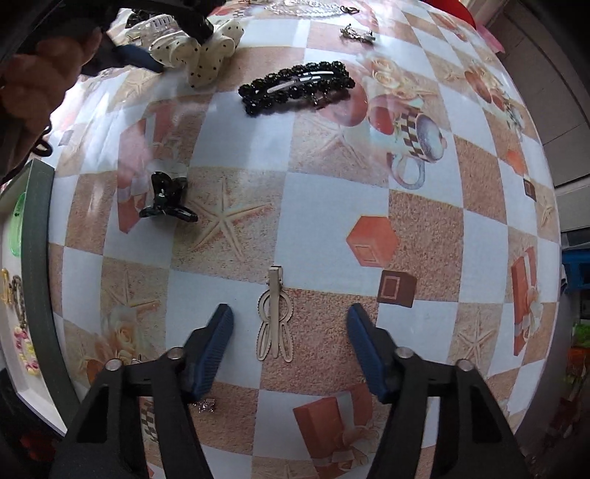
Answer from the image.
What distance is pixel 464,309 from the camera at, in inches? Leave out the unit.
4.8
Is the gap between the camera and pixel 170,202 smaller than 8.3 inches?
Yes.
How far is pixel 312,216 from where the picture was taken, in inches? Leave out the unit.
5.0
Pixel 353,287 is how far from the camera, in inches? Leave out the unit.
4.9
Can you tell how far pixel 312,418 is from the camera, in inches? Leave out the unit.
4.7
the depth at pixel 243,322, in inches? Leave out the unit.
4.9
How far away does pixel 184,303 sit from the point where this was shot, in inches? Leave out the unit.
4.9
